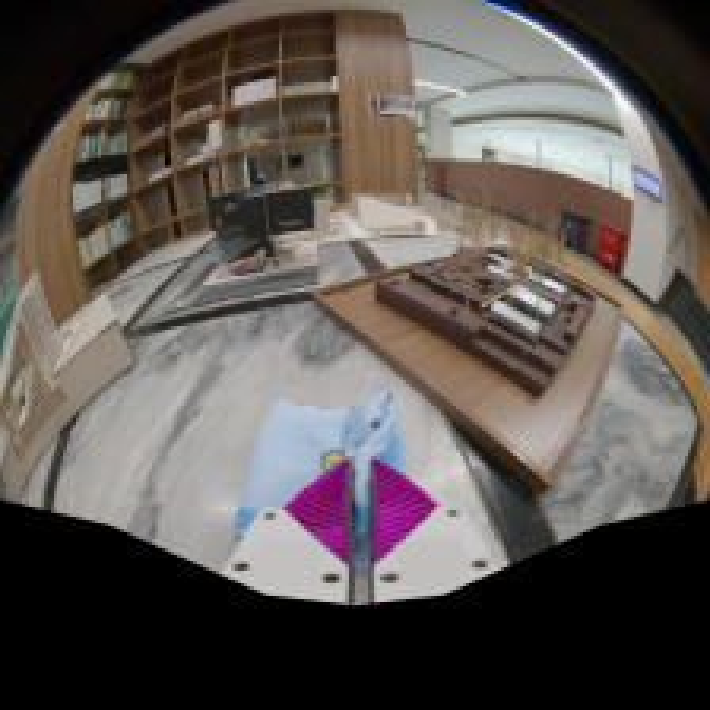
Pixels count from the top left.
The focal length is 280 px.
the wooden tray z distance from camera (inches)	8.6
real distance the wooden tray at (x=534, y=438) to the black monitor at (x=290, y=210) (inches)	22.4
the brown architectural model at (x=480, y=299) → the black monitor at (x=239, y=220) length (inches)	24.3
